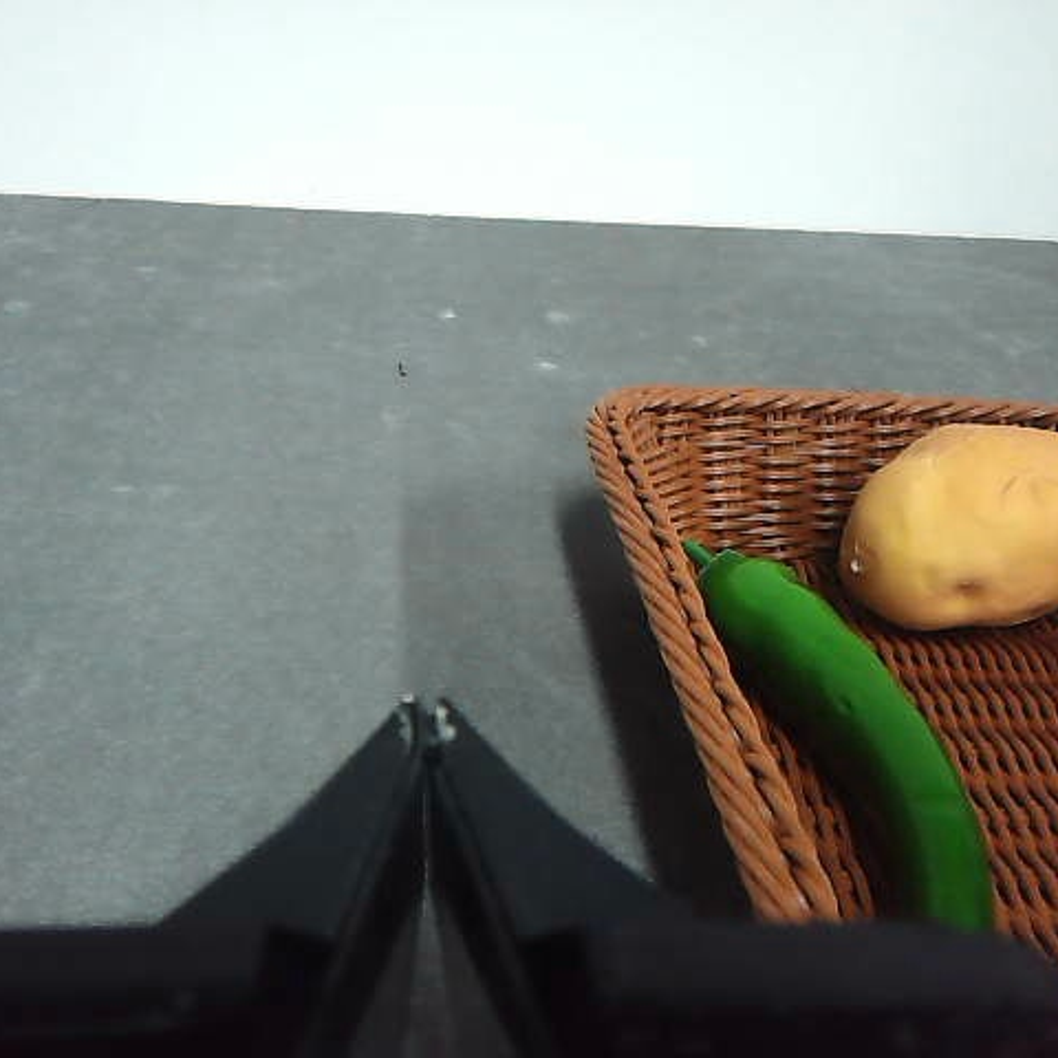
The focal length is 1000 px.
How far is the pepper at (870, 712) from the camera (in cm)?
25.7
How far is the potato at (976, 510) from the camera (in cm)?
31.8
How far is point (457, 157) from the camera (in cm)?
71.1
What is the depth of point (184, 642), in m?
0.321
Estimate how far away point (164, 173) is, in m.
0.706
